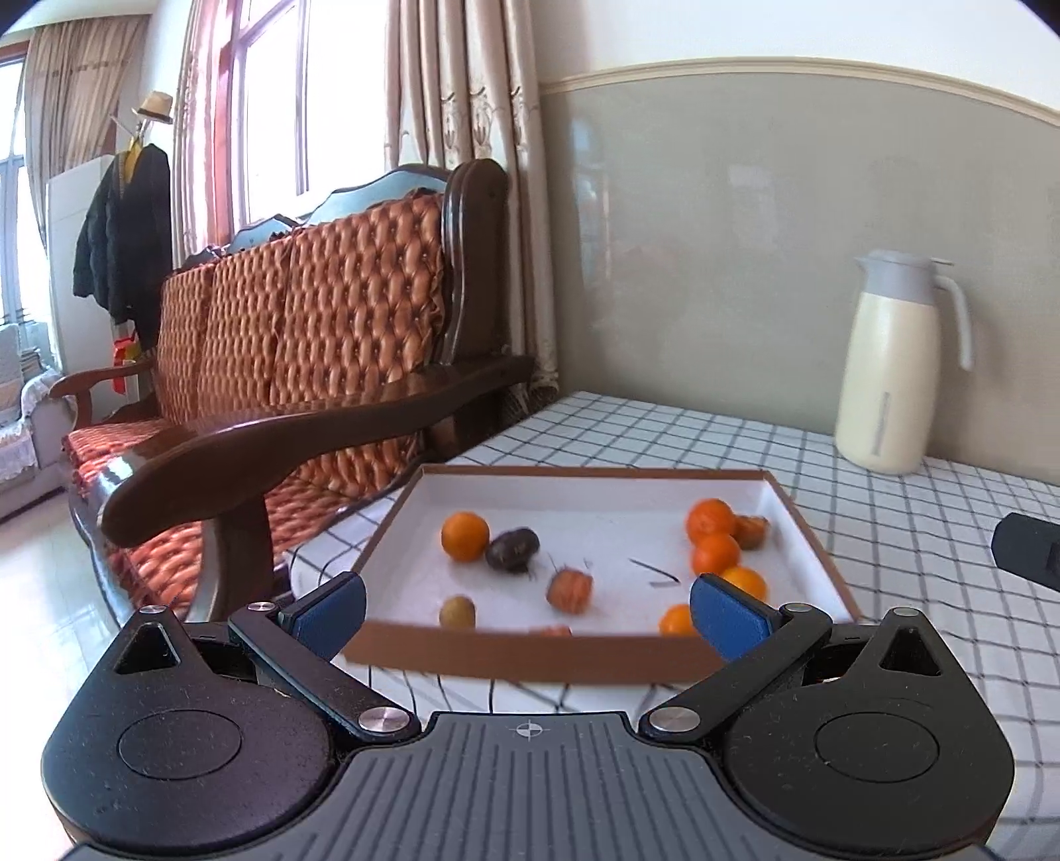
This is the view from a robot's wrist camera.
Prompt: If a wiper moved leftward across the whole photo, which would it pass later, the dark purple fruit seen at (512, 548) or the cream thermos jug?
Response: The dark purple fruit

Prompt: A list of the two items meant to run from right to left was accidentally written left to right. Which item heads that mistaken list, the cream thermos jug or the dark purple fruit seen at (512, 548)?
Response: The dark purple fruit

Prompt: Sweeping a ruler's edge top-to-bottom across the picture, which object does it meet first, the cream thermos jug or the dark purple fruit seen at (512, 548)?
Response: The cream thermos jug

